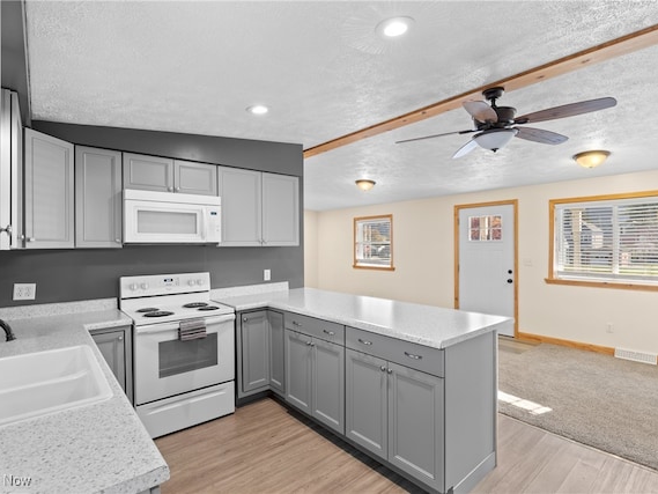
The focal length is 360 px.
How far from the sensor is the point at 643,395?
3336mm

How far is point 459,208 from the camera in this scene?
20.5 ft

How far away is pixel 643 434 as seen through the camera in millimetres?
2643

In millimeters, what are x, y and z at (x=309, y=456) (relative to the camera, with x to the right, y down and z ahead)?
(-127, 1389, 2408)

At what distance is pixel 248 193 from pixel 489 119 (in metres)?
2.19

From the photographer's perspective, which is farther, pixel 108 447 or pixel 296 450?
pixel 296 450

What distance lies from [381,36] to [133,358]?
8.24ft

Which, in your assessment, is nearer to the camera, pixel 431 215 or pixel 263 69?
pixel 263 69

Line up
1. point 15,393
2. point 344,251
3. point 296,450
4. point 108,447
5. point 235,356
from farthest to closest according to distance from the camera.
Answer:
point 344,251 > point 235,356 > point 296,450 > point 15,393 > point 108,447

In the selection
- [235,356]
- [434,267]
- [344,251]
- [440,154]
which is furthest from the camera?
[344,251]

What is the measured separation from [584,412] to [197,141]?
4.05 meters

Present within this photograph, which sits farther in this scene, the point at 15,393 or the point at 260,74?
the point at 260,74

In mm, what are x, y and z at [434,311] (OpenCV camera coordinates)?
(754, 462, 2570)

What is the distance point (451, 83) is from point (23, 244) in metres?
2.76

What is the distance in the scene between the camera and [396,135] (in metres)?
3.17

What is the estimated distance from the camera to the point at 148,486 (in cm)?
85

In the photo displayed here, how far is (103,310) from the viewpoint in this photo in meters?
2.91

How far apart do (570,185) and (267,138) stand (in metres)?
4.19

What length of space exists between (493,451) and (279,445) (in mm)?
1410

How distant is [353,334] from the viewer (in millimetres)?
2355

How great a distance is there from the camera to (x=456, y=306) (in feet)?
20.7

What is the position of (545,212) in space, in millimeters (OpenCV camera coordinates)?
(3144, -504, 5190)

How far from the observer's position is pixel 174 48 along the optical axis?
1768 millimetres
